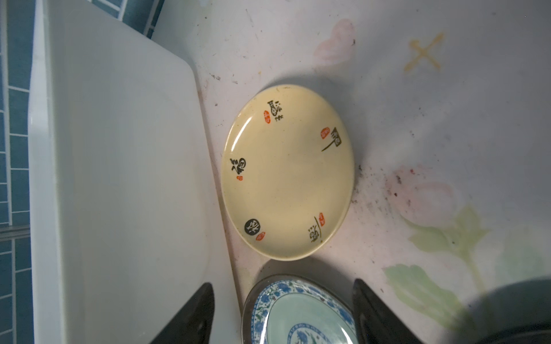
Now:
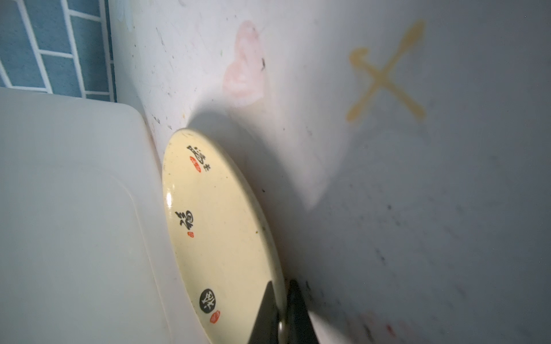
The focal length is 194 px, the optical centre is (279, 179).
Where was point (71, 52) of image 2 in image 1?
[120, 5]
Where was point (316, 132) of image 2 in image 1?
[384, 77]
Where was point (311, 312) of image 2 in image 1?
[359, 185]
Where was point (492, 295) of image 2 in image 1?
[459, 134]
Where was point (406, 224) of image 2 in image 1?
[426, 114]
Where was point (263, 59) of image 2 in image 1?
[354, 40]
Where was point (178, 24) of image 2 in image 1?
[276, 10]
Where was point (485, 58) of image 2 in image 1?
[463, 47]
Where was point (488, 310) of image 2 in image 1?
[457, 141]
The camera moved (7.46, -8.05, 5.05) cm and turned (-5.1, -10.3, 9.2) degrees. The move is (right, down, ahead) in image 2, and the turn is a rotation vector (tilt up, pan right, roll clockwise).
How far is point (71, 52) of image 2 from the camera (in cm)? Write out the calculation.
In image 1: (120, 5)
Lens distortion: small, but non-square pixels can throw off triangulation
Depth ~ 31.0 cm
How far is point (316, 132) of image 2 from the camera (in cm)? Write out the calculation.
In image 1: (384, 77)
Lens distortion: small, but non-square pixels can throw off triangulation
Depth ~ 7.1 cm
